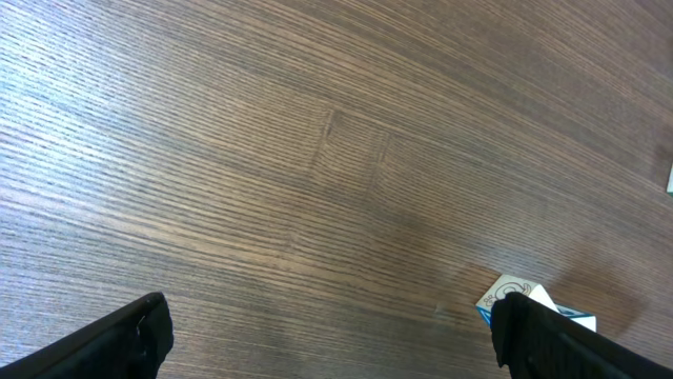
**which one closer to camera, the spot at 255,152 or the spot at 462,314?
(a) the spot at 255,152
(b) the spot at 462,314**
a

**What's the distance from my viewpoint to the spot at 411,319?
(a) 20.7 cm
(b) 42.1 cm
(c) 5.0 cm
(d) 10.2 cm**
a

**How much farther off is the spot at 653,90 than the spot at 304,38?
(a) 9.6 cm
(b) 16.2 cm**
a

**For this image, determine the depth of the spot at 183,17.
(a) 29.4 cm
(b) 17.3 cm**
b

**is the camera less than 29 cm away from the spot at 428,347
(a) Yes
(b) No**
a

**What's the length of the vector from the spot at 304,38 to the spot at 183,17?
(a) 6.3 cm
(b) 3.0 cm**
a

